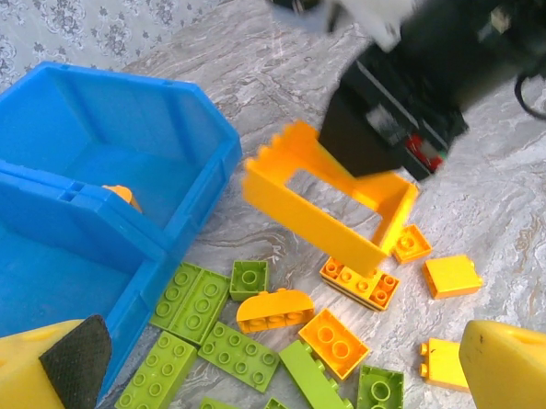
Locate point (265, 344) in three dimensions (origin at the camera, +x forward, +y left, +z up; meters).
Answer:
(0.307, 0.006, -0.119)

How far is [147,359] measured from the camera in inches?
11.26

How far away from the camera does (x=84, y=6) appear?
532 millimetres

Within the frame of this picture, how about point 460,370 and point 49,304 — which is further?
point 49,304

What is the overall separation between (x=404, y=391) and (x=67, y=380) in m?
0.267

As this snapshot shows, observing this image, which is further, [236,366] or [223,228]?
[223,228]

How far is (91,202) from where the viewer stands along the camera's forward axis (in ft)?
0.891

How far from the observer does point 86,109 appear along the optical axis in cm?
43.9

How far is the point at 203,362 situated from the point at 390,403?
0.151 meters

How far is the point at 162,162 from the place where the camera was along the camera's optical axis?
449 mm

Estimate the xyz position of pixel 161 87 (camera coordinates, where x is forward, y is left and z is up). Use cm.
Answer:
(36.3, 11.2, 11.7)

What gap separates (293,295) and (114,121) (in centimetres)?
30.5

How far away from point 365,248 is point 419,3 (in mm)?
127

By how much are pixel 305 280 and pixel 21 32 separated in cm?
49.5

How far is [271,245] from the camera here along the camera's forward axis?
36.6 centimetres

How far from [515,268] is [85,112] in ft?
1.642

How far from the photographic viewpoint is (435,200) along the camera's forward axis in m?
0.382

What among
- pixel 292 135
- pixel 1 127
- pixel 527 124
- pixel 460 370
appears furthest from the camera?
pixel 527 124

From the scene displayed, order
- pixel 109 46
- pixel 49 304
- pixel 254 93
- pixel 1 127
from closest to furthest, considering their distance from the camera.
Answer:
pixel 49 304
pixel 1 127
pixel 254 93
pixel 109 46

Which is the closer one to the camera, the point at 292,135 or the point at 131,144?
the point at 292,135

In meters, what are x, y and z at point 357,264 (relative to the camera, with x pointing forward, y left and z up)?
(0.220, -0.052, -0.036)

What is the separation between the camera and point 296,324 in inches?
12.38

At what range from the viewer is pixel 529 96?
1.538 feet
